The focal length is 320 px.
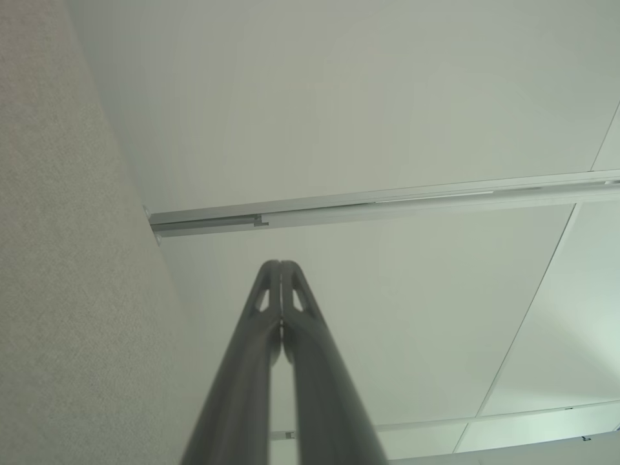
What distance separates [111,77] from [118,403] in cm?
44.3

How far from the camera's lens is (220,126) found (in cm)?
49.7

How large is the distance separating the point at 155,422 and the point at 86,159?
28.4 cm

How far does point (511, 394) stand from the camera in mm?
1074

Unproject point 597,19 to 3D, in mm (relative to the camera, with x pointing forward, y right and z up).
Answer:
(481, 438, 326)

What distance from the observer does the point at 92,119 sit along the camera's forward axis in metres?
0.284

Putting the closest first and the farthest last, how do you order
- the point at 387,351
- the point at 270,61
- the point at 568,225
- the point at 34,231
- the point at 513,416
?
the point at 34,231, the point at 270,61, the point at 568,225, the point at 387,351, the point at 513,416

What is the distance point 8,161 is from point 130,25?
1.094ft

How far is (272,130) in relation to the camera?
50.9 cm

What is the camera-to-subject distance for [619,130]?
1.913 ft

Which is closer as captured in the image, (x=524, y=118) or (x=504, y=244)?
(x=524, y=118)

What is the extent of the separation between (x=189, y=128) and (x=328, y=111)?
0.737 feet

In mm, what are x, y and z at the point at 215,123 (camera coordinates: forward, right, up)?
(492, -151, 175)

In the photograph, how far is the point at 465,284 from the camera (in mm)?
765

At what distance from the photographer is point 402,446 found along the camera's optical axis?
121.8cm

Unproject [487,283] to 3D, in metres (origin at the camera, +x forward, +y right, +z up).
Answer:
(0.769, 0.411, -0.118)

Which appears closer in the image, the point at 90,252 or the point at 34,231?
the point at 34,231

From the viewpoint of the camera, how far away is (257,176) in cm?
55.4

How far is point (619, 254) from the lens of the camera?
0.755 m

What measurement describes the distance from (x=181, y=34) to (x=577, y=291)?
1016mm

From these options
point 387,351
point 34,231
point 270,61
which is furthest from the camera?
point 387,351

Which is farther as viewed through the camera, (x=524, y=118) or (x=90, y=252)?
(x=524, y=118)

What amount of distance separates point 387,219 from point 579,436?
145.0cm
